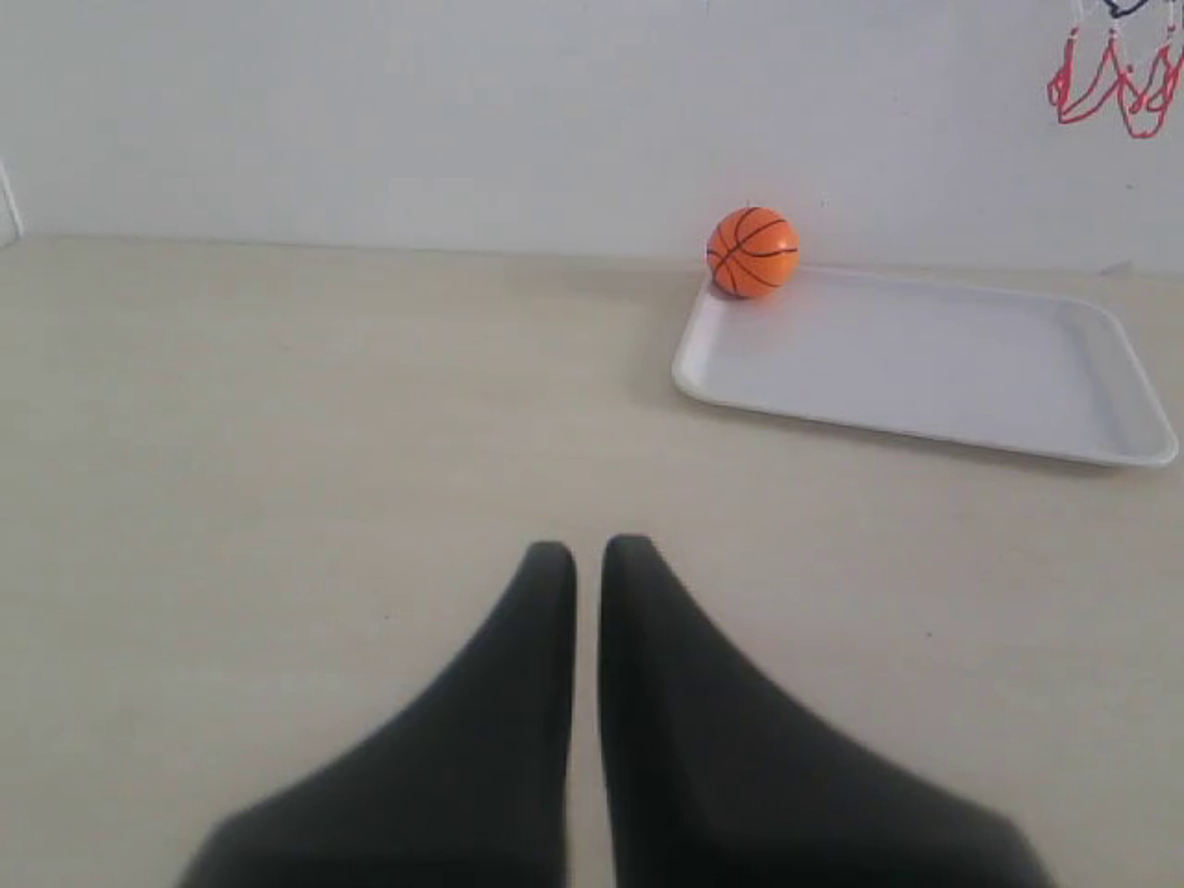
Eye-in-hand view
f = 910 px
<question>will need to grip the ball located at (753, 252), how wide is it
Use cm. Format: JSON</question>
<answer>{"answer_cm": 5.9}</answer>
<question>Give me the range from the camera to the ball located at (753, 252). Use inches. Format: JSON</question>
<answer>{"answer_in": 23.5}</answer>
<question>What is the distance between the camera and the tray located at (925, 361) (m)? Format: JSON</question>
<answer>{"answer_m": 0.555}</answer>
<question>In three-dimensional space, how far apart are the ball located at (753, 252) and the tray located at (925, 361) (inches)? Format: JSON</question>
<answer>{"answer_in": 5.0}</answer>
